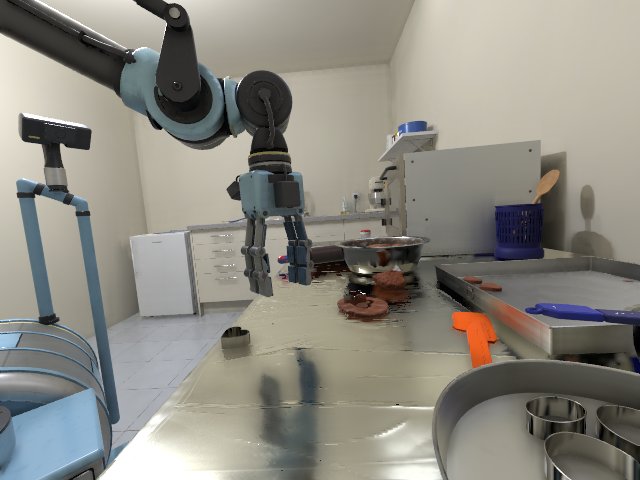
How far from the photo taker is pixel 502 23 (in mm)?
1110

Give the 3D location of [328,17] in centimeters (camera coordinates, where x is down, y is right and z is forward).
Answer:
(-179.1, 6.8, 218.2)

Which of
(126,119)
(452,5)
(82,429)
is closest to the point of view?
(82,429)

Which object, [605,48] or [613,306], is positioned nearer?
[613,306]

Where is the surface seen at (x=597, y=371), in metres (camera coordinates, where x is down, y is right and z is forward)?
(0.111, 0.235, 0.229)

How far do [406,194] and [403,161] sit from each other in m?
0.113

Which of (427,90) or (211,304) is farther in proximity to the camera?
(211,304)

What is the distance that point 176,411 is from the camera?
0.840 feet

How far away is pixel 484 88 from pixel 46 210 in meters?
3.015

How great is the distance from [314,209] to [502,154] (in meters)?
2.329

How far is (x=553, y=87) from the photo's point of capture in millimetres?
887

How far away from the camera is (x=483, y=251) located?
92.3 centimetres

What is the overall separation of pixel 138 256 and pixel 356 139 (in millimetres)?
2554

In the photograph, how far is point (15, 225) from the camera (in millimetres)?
1867

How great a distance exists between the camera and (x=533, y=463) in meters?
0.177

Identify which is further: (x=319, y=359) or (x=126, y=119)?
(x=126, y=119)

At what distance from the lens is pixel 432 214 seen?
933mm

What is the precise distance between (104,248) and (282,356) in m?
3.011

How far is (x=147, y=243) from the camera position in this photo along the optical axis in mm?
2627

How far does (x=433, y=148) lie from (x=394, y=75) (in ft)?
4.475

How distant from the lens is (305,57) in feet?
8.906

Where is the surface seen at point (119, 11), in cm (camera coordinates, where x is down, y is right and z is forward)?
(-166.2, -145.9, 197.2)

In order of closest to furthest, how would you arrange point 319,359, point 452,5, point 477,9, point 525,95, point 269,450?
point 269,450 < point 319,359 < point 525,95 < point 477,9 < point 452,5
